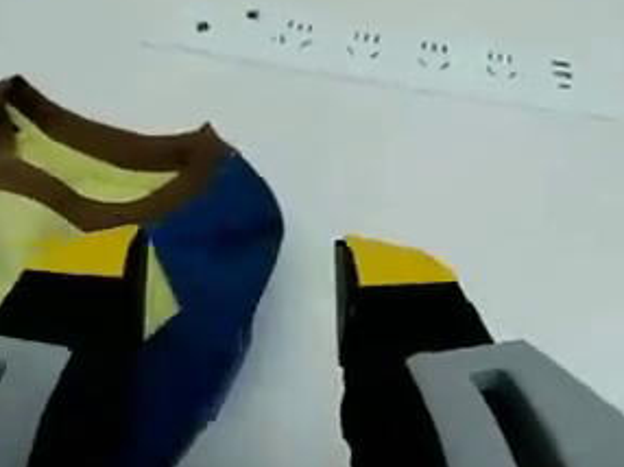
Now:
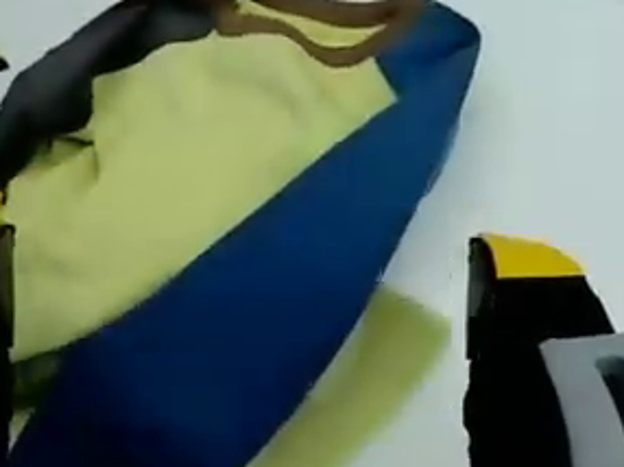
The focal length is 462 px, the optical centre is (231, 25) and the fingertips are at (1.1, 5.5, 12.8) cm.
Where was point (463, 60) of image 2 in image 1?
[259, 254]
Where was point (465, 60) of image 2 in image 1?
[261, 255]
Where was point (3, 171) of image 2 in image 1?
out of view
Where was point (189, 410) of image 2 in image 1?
out of view
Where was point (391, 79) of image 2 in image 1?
[162, 269]
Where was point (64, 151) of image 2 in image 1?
out of view
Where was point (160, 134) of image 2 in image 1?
out of view
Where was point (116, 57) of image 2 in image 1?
out of view
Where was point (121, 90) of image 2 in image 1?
out of view
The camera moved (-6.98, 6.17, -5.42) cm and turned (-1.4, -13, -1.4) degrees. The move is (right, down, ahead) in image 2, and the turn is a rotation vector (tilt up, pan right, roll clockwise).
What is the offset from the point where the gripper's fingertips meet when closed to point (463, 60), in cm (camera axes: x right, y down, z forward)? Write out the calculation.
In image 1: (259, 254)
Lens distortion: too large to triangulate
Depth ≈ 18.7 cm
Right of the camera ≈ 10.3 cm
Down from the camera ≈ 1.5 cm
From the fingertips = (right, down, depth) − fingertips = (10.3, 1.5, 18.7) − (1.1, 5.5, 12.8) = (9.2, -4.0, 5.9) cm
Would closing now pinch that exact spot? no
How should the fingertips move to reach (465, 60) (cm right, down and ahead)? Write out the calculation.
In image 1: (261, 255)
Lens distortion: too large to triangulate
Depth ≈ 18.6 cm
Right of the camera ≈ 10.4 cm
Down from the camera ≈ 1.5 cm
From the fingertips = (right, down, depth) − fingertips = (10.4, 1.5, 18.6) − (1.1, 5.5, 12.8) = (9.3, -4.0, 5.8) cm
Would closing now pinch that exact spot? no
